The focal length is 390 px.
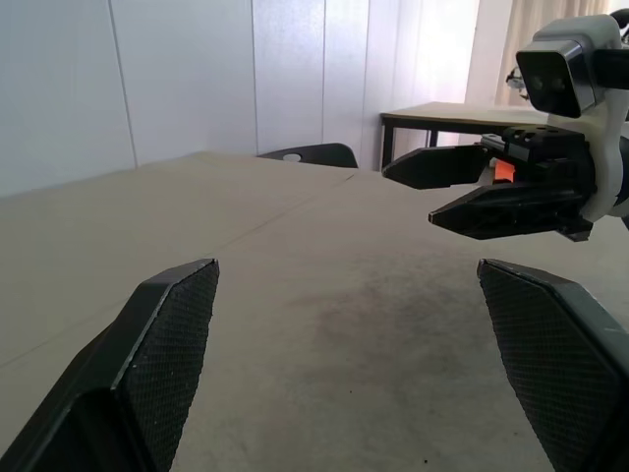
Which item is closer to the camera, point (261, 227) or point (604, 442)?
point (604, 442)

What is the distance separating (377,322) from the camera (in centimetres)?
27.5

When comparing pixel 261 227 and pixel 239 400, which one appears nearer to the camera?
pixel 239 400

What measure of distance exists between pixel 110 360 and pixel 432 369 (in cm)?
20.9

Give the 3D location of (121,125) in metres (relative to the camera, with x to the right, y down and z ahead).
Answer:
(-0.345, -0.202, 0.686)

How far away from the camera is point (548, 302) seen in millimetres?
75

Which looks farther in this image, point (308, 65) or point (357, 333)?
point (308, 65)

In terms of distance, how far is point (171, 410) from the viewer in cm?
7.4

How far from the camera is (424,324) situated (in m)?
0.27

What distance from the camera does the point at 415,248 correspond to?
1.284 feet

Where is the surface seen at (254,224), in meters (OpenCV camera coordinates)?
(-0.070, -0.015, 0.447)

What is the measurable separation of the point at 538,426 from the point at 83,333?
0.905 ft

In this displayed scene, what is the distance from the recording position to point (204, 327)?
0.312 ft

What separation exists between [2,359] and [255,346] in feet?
0.52

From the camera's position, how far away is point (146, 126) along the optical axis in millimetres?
726

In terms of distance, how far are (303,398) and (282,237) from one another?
224 mm

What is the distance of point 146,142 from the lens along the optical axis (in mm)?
733
